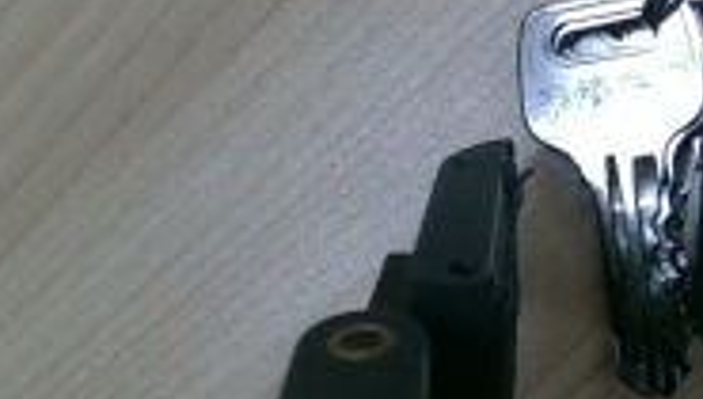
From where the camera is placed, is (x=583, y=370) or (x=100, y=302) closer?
(x=583, y=370)

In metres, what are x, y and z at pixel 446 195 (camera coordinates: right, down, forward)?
(0.010, 0.000, 0.085)

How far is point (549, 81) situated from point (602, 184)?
24 millimetres

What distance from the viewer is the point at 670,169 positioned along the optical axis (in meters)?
0.088

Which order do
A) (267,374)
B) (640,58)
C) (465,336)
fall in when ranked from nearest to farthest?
1. (465,336)
2. (640,58)
3. (267,374)

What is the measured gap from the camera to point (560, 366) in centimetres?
11.3

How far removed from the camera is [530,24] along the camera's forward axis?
0.110 metres

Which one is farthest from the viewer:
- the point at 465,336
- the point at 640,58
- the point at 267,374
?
the point at 267,374

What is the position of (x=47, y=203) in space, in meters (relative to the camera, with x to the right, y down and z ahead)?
(-0.045, 0.000, 0.139)

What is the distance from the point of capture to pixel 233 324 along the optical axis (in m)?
0.129

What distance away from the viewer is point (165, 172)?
0.132m

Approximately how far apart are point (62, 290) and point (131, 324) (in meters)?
0.012

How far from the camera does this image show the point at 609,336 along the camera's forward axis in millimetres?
108

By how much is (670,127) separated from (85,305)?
0.093 meters

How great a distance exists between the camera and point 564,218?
112 mm

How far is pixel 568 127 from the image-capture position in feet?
0.340

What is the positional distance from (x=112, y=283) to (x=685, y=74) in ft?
0.297

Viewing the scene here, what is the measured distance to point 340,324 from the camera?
74 mm

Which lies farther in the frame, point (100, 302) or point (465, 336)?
point (100, 302)

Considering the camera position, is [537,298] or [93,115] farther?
[93,115]

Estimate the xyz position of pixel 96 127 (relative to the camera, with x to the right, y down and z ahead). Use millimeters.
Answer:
(-38, -11, 136)

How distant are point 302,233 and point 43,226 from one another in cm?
4.2

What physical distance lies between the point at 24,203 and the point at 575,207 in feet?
0.281
